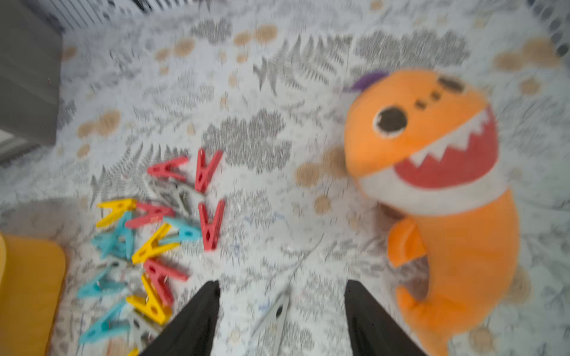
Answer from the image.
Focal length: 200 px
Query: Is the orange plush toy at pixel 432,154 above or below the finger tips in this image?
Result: Above
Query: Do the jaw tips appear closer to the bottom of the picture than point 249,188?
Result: Yes
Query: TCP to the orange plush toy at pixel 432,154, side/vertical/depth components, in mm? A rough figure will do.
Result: Right by 104 mm, up by 39 mm, forward by 70 mm
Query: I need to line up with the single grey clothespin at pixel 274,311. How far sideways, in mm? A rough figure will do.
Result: Left by 9 mm
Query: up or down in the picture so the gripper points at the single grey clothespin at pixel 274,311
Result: Down
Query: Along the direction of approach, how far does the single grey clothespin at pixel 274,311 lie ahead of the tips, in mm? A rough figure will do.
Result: 64 mm
